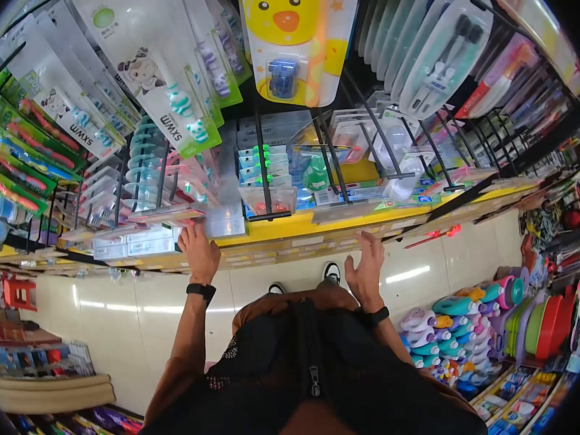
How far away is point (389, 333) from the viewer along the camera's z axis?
14.87 inches

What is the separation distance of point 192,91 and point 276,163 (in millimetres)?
177

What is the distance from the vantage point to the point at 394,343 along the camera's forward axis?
36.4 cm

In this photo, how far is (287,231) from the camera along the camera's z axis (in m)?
0.619

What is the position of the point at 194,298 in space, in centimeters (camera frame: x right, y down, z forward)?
(-19.8, 17.1, 41.7)

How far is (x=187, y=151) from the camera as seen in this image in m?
0.215

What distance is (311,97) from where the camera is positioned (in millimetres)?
217

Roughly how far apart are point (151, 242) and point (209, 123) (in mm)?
501

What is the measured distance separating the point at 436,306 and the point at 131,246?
5.590 feet

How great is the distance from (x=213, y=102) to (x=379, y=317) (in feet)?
1.508

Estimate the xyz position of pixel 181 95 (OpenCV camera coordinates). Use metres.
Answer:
(-0.082, -0.094, 0.138)

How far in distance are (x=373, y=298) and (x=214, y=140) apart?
0.410 m

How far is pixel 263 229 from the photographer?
24.05 inches

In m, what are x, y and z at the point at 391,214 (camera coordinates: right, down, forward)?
(0.302, -0.008, 0.614)

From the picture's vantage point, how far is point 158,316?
1.253m

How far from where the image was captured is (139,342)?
3.710 ft

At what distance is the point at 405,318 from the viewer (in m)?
1.195
